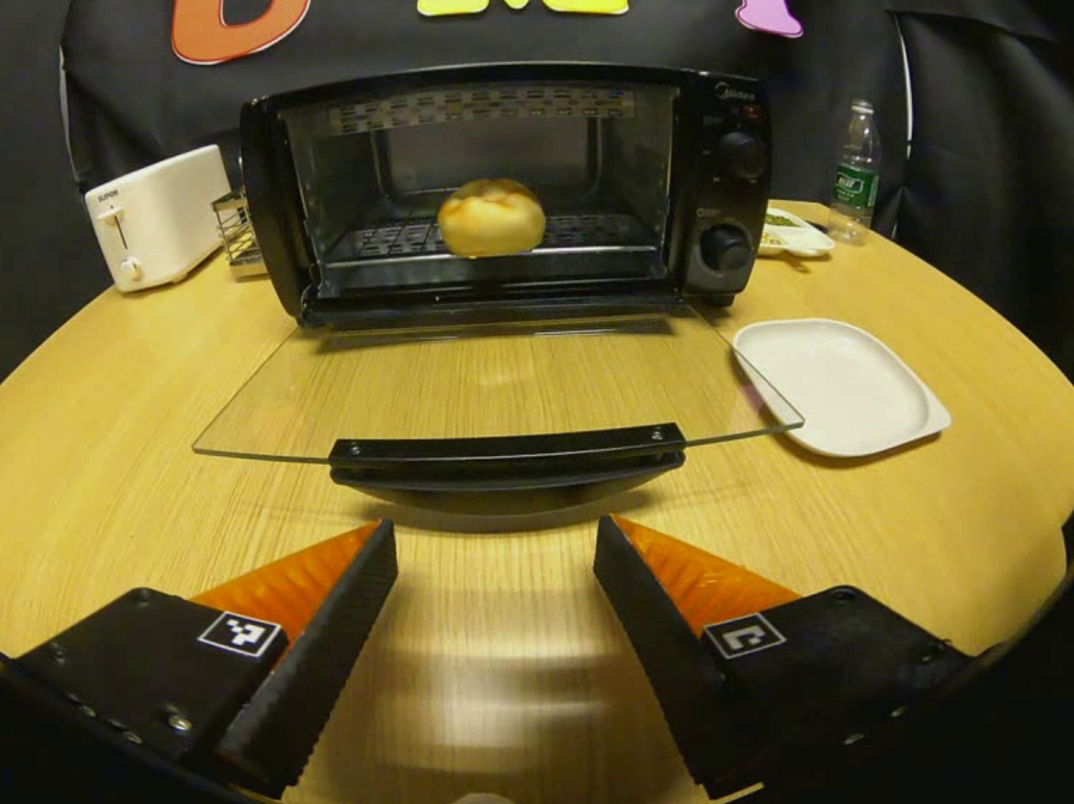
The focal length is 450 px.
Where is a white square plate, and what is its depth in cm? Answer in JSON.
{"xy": [839, 386], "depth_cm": 22.4}
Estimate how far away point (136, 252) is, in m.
0.355
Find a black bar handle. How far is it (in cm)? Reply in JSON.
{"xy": [508, 451], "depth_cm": 15.5}
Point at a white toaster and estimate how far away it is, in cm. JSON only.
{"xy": [158, 216], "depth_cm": 35.1}
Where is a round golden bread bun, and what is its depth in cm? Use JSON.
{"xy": [491, 217], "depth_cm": 25.2}
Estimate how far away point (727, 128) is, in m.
0.213
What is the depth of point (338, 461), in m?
0.155
